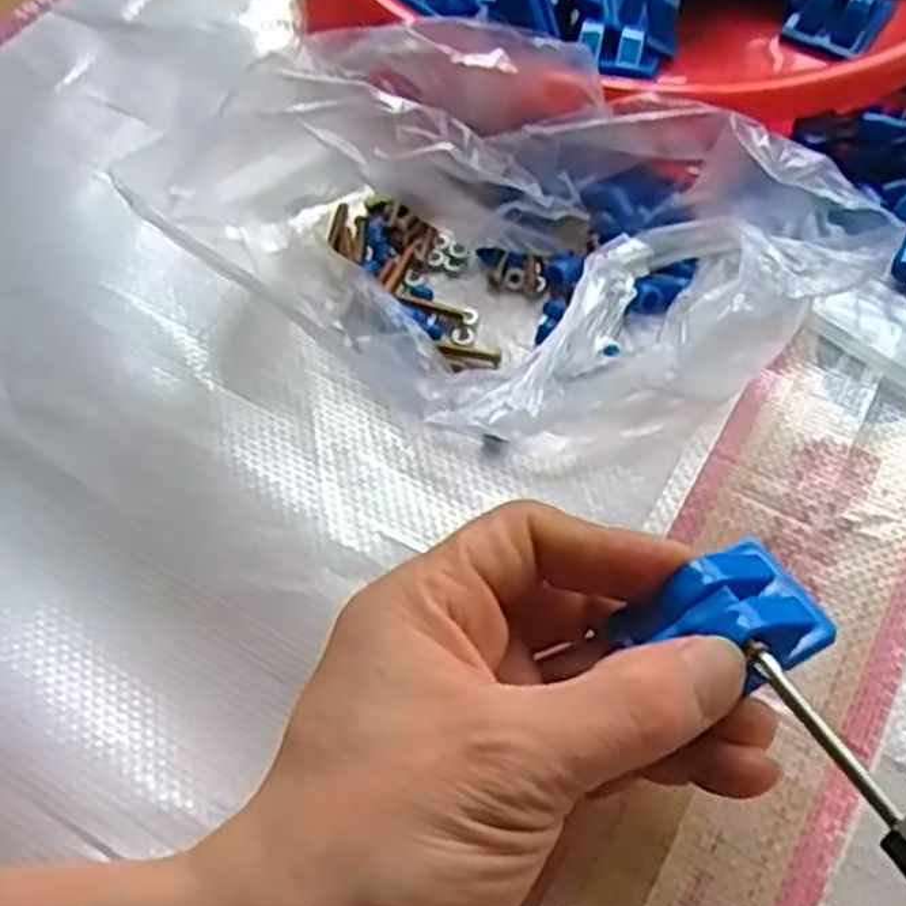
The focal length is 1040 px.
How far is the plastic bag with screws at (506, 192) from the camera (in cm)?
32.5
